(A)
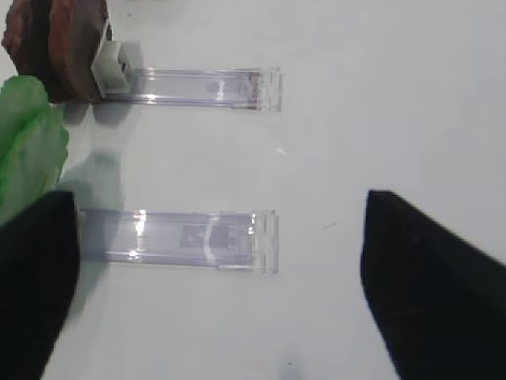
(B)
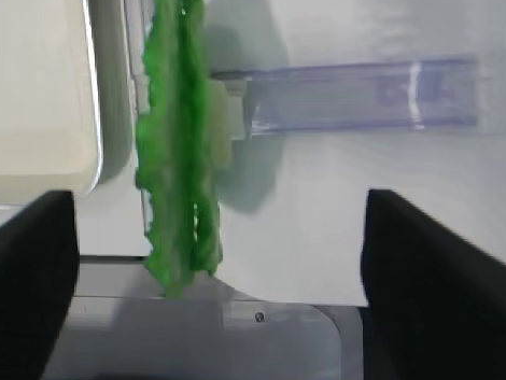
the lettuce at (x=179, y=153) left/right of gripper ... left
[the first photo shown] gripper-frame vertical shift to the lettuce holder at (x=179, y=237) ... down 5.2 inches
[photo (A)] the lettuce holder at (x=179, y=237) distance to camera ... 13.5 inches
